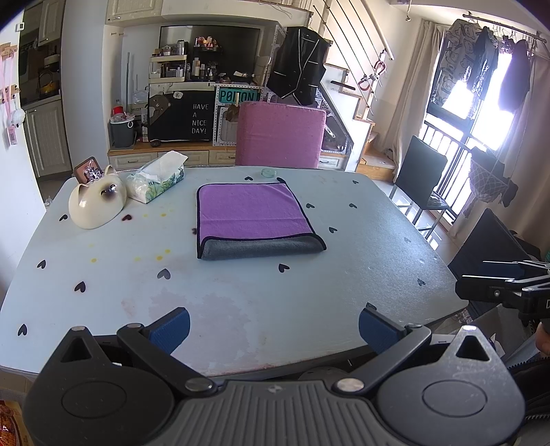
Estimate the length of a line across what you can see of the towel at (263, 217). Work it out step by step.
Actual size ≈ 29.5 cm
Endpoints: (196, 222), (305, 214)
Apparent size = √((305 − 196)² + (222 − 214)²) = 109 px
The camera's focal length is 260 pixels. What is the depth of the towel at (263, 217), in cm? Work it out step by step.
Depth = focal length × actual size / apparent size = 260 × 29.5 / 109 = 70.4 cm
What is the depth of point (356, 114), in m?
2.212
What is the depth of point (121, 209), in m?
0.598
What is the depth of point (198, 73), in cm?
172.9
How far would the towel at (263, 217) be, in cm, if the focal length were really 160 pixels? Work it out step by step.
Depth = focal length × actual size / apparent size = 160 × 29.5 / 109 = 43.3 cm
